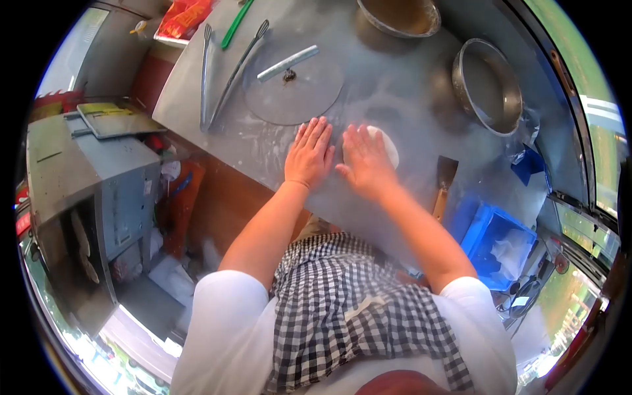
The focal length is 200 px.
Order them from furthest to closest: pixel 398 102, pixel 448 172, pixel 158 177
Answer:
pixel 158 177 > pixel 448 172 > pixel 398 102

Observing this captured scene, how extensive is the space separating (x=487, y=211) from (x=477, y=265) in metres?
0.27

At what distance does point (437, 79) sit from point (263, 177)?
1.783ft

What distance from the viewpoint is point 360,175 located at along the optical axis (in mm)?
418

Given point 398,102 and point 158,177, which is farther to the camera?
point 158,177

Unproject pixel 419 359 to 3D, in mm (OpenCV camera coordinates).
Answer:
(90, 141, 136)

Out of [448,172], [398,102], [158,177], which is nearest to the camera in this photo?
[398,102]

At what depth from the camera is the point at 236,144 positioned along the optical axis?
1.508 feet

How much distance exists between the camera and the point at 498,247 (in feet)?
1.90

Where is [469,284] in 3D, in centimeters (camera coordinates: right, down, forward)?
(23.3, 12.0, 24.6)

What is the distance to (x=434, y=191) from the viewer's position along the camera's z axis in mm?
495

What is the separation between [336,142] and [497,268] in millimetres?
838

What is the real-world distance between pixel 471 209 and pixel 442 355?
1.762 feet

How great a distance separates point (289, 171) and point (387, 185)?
0.22 metres

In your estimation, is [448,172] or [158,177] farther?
[158,177]

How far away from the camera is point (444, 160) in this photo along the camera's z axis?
46.7cm

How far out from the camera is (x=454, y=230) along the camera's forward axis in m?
0.54

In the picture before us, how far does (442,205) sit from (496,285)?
57.2cm

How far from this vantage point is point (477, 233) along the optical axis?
0.49 m

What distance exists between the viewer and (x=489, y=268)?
0.61 m

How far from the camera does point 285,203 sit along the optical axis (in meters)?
0.38

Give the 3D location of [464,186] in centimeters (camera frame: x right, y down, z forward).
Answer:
(41.6, -6.7, 49.7)
